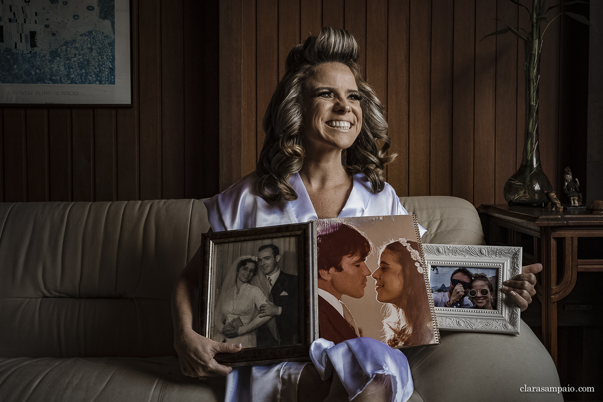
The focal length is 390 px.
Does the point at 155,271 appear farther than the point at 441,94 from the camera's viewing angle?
No

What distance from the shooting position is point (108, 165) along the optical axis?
7.70ft

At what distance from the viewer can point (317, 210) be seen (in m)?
1.33

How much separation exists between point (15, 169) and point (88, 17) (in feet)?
3.29

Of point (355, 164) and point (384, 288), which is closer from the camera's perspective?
point (384, 288)

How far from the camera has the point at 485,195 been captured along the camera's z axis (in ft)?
7.55

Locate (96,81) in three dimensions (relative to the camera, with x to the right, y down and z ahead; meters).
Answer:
(-1.21, -0.71, 2.29)

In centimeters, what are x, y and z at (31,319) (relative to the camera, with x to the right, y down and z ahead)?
(-118, 52, 170)

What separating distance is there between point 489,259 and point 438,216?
1.92 feet

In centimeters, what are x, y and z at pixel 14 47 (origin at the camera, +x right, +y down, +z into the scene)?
(-167, -90, 227)

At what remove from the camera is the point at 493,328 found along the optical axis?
4.09 ft

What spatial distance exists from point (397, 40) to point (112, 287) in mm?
2007

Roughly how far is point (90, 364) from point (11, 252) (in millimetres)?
754

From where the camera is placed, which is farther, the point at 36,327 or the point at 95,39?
the point at 95,39

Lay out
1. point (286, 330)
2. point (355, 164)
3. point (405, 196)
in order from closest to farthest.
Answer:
point (286, 330), point (355, 164), point (405, 196)

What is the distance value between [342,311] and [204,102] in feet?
5.50

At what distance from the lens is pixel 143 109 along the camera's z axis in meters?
2.33

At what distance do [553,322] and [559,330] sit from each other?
2.13ft

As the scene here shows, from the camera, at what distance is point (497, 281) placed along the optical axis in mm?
1272

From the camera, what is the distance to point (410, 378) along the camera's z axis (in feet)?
3.61

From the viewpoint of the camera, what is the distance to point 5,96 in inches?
89.7

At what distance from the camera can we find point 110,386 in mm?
1275

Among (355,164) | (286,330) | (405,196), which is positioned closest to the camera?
(286,330)
